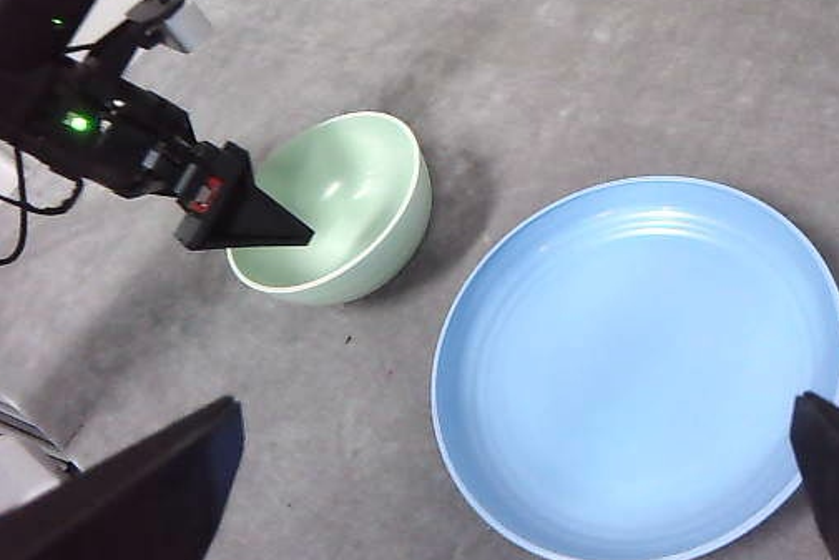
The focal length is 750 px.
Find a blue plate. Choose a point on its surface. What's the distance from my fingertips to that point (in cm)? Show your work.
Where the fingertips would meet: at (522, 418), depth: about 12.3 cm
Blue plate: at (630, 348), depth: about 37.3 cm
Forward = object depth - fingertip depth = 37.3 - 12.3 = 25.0 cm
Right of the fingertips: about 5.6 cm
Down from the fingertips: about 2.5 cm
Total distance = sqrt(forward^2 + right^2 + down^2) = sqrt(25.0^2 + 5.6^2 + 2.5^2) = 25.7 cm
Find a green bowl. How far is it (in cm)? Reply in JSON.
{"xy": [349, 175], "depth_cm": 52.1}
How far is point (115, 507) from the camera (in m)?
0.089
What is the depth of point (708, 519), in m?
0.309
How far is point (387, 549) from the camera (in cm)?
36.9
